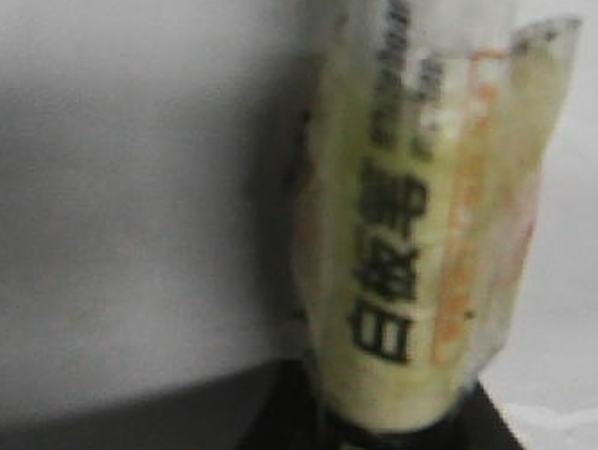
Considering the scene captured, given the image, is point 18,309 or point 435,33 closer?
point 435,33

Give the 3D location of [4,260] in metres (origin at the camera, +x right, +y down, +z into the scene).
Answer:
(-0.034, 0.004, 0.107)

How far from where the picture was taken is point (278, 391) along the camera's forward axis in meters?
0.11

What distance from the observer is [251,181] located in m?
0.10

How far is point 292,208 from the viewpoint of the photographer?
104mm

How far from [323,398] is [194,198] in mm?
28

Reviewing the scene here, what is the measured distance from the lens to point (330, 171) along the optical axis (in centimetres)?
8.5

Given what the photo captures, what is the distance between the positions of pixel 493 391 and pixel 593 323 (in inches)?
0.69

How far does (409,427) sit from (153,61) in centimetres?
4.7

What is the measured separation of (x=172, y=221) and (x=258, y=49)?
0.078ft

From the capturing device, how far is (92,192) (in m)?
0.10

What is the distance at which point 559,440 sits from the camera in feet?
0.44

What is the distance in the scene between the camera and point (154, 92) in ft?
0.32

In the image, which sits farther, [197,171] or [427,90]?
[197,171]

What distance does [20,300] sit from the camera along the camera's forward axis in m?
0.11

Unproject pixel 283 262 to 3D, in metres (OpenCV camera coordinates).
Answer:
(-0.002, 0.005, 0.111)

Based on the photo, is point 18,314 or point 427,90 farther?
point 18,314

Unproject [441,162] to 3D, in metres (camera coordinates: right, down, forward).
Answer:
(0.013, -0.006, 0.079)

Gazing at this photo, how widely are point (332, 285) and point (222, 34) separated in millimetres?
29

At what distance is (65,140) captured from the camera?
99 mm

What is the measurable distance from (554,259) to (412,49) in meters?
0.05
